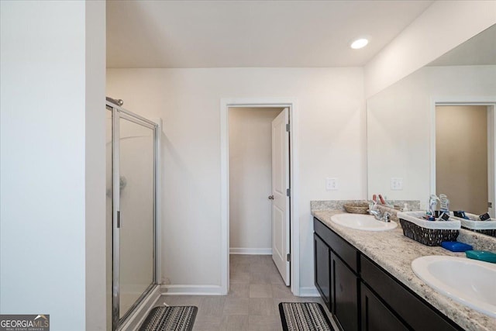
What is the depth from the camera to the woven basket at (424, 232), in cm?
118.7
